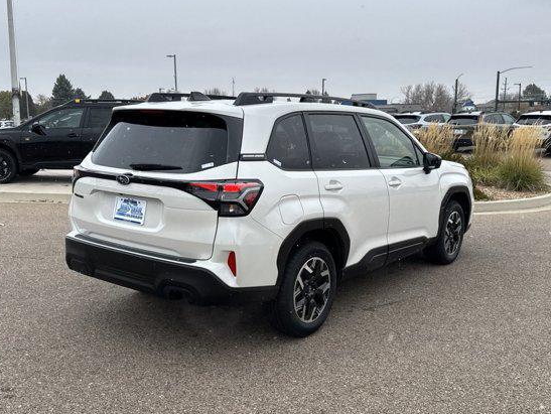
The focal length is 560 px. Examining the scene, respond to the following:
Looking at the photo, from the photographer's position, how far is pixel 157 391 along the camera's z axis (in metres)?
3.33

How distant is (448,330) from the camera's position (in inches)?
171

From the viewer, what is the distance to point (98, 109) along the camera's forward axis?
36.5 feet

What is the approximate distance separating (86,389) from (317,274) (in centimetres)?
177

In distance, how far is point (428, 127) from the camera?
11.7 metres

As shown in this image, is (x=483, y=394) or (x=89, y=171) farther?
(x=89, y=171)

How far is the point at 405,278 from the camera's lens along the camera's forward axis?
571cm

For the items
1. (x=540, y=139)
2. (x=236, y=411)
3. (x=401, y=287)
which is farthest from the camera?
(x=540, y=139)

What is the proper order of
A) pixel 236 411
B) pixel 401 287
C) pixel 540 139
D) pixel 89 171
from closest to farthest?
pixel 236 411 → pixel 89 171 → pixel 401 287 → pixel 540 139

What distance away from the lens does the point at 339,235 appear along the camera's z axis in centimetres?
420

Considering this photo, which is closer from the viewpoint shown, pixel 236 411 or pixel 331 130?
pixel 236 411

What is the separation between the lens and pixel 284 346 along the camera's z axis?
3.99 metres

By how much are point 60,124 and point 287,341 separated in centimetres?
868

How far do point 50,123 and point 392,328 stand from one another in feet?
29.6

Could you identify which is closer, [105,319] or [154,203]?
[154,203]

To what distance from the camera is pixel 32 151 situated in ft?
36.0

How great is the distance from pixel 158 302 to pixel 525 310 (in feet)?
10.3

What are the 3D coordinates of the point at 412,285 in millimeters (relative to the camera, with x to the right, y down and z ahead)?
(1336, 767, 5477)

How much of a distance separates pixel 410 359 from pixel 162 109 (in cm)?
244

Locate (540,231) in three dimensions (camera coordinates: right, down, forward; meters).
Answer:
(3.78, 0.34, 8.06)

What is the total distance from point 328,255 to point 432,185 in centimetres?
184

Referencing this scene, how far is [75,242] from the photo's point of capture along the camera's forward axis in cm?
410

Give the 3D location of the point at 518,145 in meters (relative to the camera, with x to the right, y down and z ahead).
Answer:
(4.98, -1.26, 11.56)
